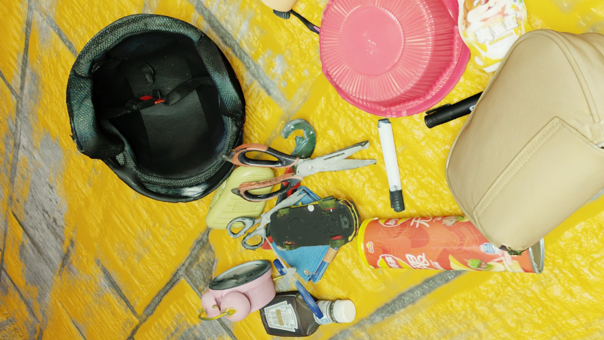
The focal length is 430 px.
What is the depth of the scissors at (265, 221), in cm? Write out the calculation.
Opposite edges: (226, 230), (306, 194)
Actual size across the view: about 14.2 cm
Apparent size = sqrt((306 - 226)^2 + (230 - 194)^2) = 88 px
Depth = focal length * actual size / apparent size = 430 * 14.2 / 88 = 69.4 cm
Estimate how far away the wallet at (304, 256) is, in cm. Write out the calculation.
Opposite edges: (319, 197), (289, 265)
Actual size across the view: about 12.1 cm
Apparent size = sqrt((319 - 289)^2 + (265 - 197)^2) = 74 px
Depth = focal length * actual size / apparent size = 430 * 12.1 / 74 = 70.3 cm
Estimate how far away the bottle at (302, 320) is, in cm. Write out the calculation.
Opposite edges: (260, 313), (355, 313)
Actual size across the view: about 16.9 cm
Apparent size = 355 - 260 = 95 px
Depth = focal length * actual size / apparent size = 430 * 16.9 / 95 = 76.5 cm
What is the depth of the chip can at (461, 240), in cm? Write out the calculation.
Opposite edges: (356, 239), (544, 245)
Actual size across the view: about 23.6 cm
Apparent size = sqrt((544 - 356)^2 + (245 - 239)^2) = 188 px
Depth = focal length * actual size / apparent size = 430 * 23.6 / 188 = 54.0 cm
